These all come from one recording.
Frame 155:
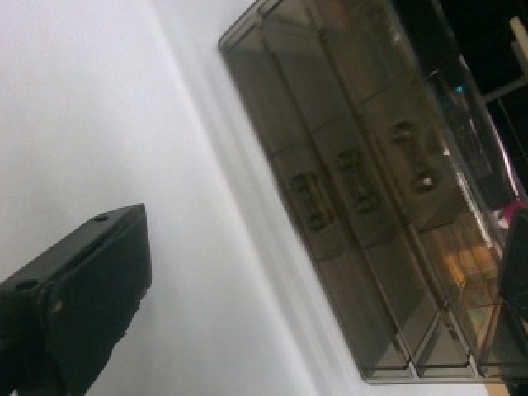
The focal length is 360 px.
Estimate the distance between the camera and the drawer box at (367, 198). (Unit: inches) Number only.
7
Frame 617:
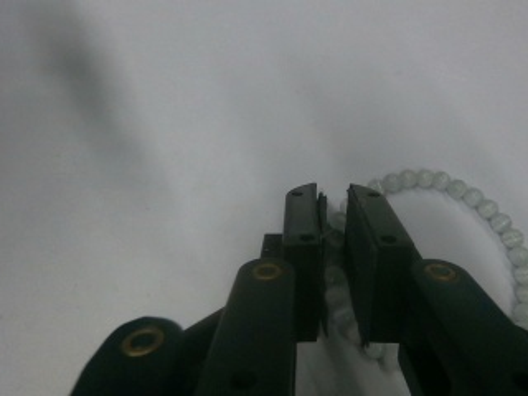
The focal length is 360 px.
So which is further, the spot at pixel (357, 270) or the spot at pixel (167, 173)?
spot at pixel (167, 173)
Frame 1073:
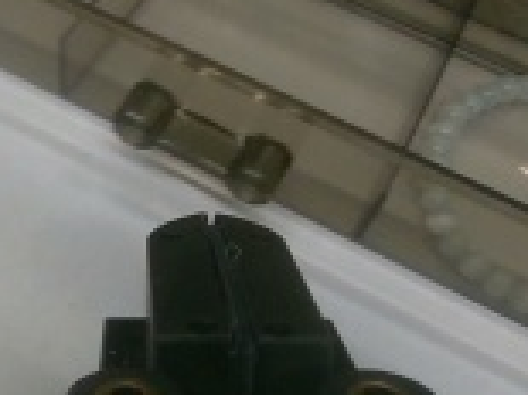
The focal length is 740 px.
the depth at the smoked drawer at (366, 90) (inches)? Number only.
7
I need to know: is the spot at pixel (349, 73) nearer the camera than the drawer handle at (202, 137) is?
no
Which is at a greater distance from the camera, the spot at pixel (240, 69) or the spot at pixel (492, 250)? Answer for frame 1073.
spot at pixel (240, 69)
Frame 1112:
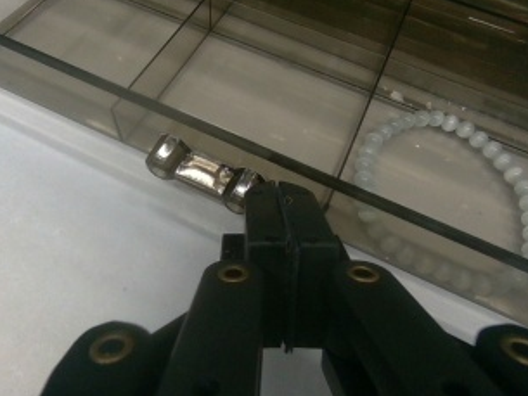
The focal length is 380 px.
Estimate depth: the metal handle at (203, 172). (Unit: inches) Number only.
4
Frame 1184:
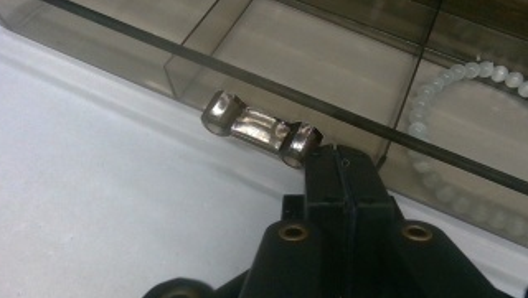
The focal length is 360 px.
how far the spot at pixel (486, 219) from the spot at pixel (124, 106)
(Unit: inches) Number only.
5
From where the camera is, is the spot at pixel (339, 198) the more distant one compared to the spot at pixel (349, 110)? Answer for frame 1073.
no
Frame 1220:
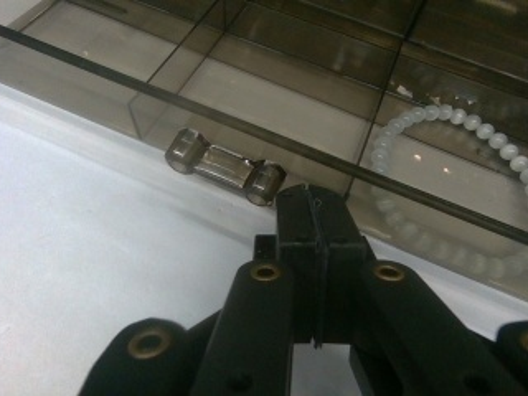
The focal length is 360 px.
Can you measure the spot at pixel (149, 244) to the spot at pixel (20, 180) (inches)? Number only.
2
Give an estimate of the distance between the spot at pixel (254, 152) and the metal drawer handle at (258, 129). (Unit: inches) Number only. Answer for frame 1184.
1
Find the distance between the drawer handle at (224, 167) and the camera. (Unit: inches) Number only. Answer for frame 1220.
4
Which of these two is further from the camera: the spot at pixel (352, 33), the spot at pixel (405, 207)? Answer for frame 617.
spot at pixel (352, 33)
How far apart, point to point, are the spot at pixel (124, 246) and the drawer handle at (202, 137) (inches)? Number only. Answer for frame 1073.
1
